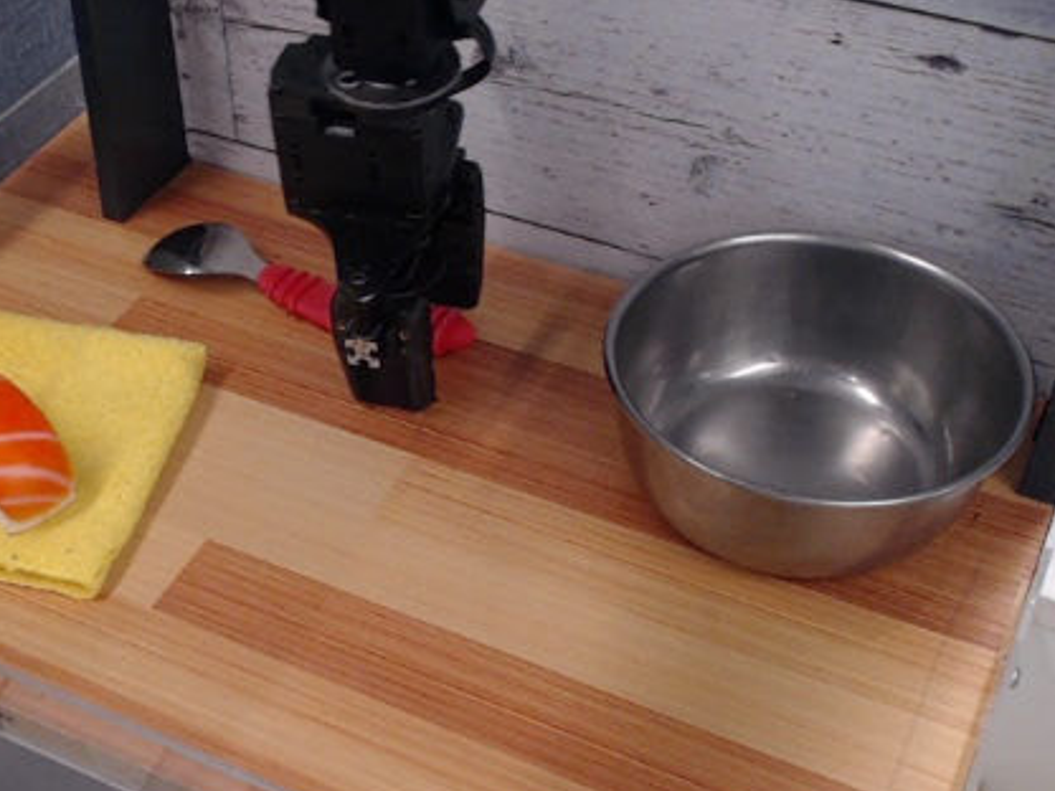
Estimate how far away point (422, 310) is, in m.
0.466
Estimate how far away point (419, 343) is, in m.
0.470
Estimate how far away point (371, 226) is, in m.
0.468
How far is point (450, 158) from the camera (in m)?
0.489
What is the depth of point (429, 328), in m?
0.477
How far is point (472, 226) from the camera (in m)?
0.515
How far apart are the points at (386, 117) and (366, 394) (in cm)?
10.1
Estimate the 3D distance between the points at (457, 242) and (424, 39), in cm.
10.7
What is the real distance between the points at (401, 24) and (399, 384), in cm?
12.0
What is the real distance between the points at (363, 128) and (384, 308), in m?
0.053
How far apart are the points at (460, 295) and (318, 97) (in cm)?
11.5
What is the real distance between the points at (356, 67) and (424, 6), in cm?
2.9
